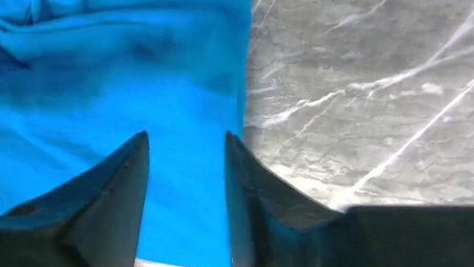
How far does the hand have to reach forward to get level with the blue cloth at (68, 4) (centimeters)? Round it. Just the number.

5

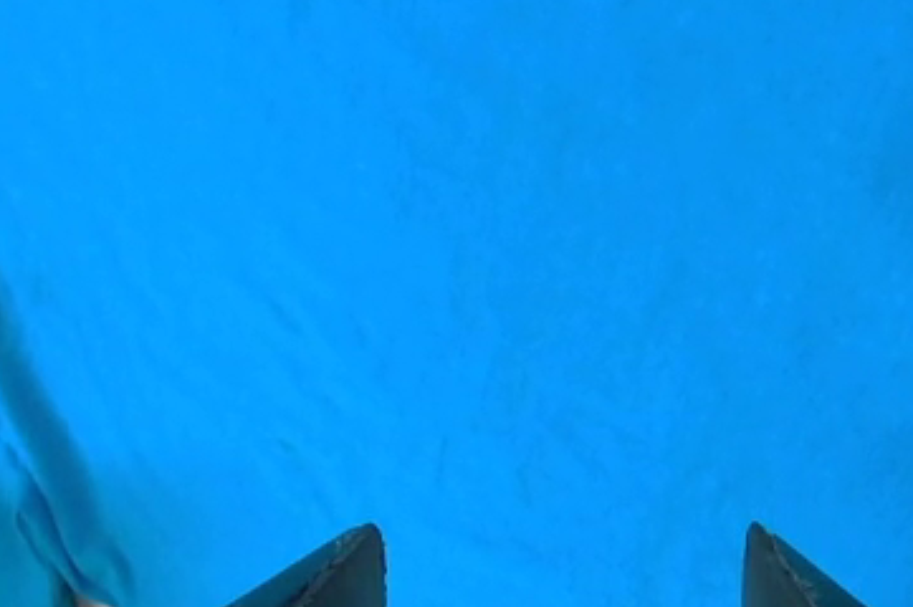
How far does the hand have to reach forward to get level with the blue cloth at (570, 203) (centimeters)? Round it. Just the number.

15

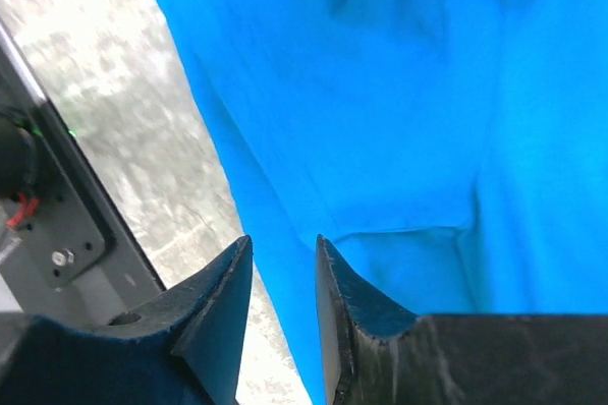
How far does the hand have to reach forward to get level with the blue cloth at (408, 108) (centimeters)? Round it. Just the number.

7

